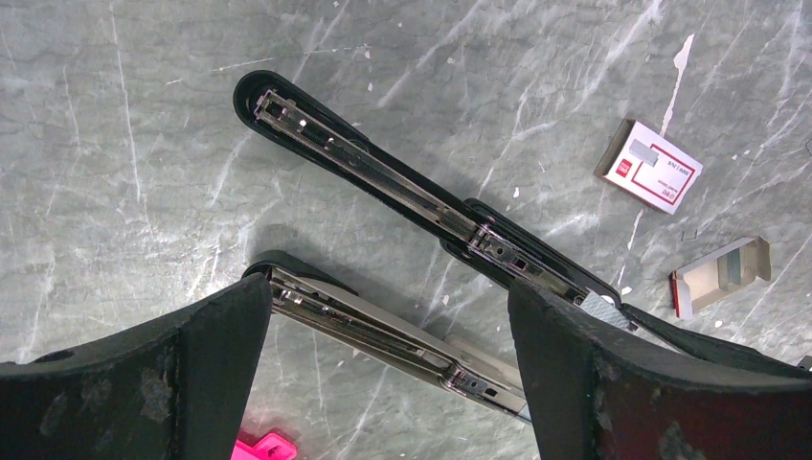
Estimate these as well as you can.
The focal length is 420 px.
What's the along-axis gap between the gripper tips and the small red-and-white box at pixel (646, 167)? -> 121 mm along the approach axis.
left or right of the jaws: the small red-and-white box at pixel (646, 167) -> right
